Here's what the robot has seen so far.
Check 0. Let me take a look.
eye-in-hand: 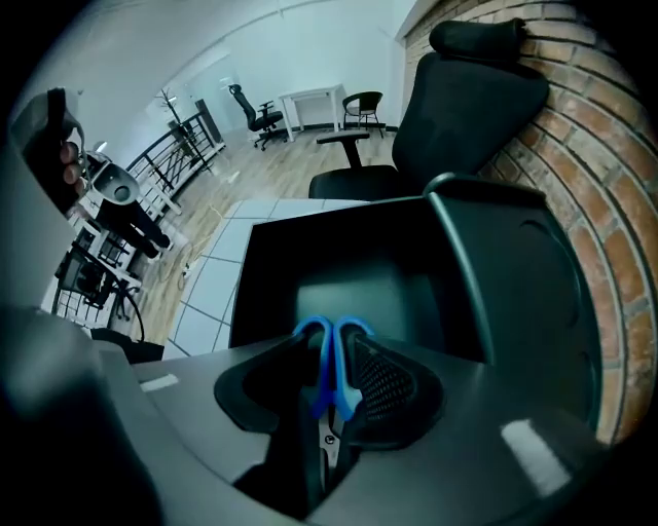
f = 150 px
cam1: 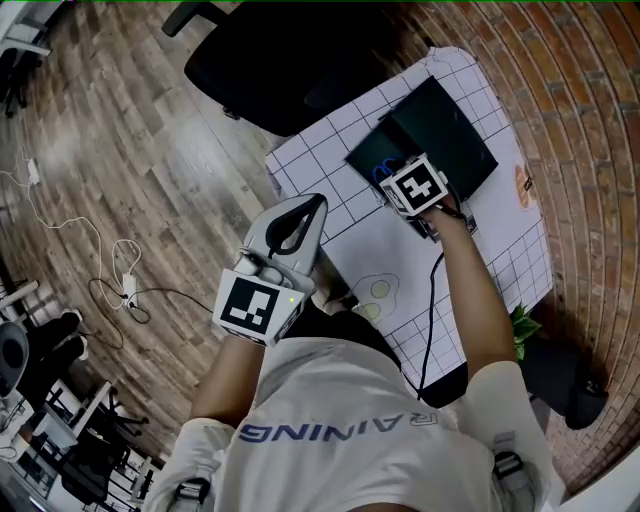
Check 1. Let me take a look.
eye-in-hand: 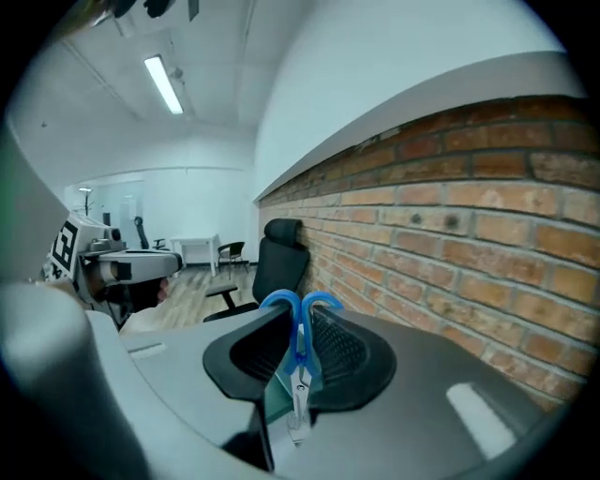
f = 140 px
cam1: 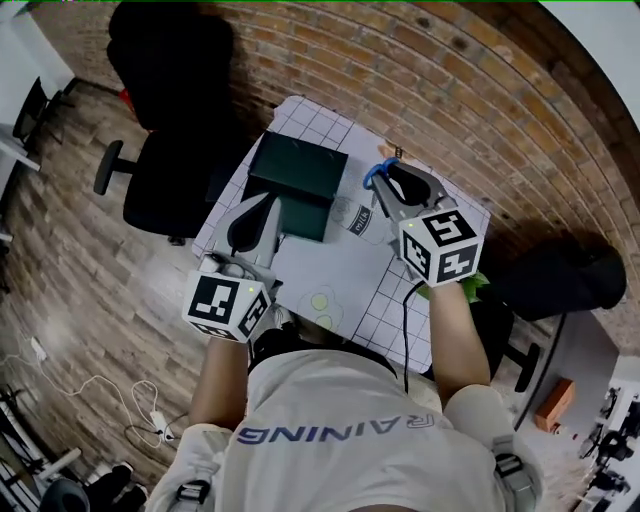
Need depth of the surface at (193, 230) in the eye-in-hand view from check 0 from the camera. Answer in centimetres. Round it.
149 cm
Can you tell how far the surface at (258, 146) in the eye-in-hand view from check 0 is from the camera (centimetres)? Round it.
234 cm
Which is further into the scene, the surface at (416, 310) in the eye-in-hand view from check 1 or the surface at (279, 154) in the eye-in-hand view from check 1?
The surface at (279, 154) in the eye-in-hand view from check 1
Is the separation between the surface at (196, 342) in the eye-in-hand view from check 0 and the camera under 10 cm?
No
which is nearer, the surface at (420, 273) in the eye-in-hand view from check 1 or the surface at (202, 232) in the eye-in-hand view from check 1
The surface at (420, 273) in the eye-in-hand view from check 1
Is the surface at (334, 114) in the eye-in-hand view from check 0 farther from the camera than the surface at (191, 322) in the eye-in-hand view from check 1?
Yes
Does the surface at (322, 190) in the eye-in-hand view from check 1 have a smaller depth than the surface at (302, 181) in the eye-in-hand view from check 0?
Yes
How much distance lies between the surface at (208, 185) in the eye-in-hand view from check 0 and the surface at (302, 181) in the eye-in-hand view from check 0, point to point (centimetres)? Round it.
165 cm
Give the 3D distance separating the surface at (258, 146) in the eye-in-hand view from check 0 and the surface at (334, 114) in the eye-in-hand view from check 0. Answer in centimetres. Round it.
154 cm
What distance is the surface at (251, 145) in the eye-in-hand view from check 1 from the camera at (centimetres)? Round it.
264 cm
